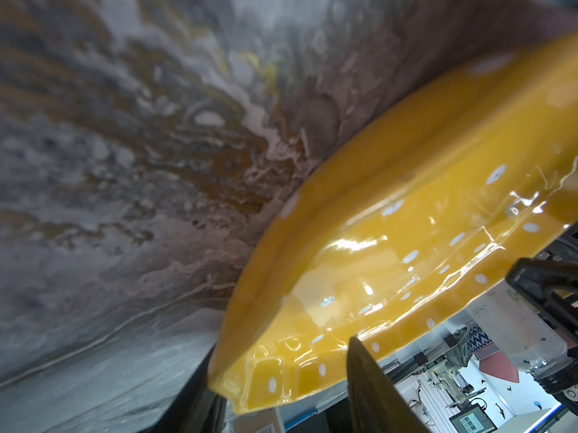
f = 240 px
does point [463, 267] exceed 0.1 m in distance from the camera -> yes
